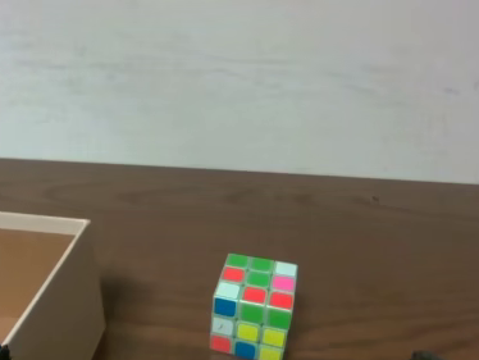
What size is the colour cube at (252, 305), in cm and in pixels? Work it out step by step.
True span ≈ 7.5 cm
Endpoints: (243, 357), (261, 259)
Span in the image = sqrt((261 - 243)^2 + (357 - 259)^2) = 100 px
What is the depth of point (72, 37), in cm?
54.9
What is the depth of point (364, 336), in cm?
33.5
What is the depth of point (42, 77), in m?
0.578
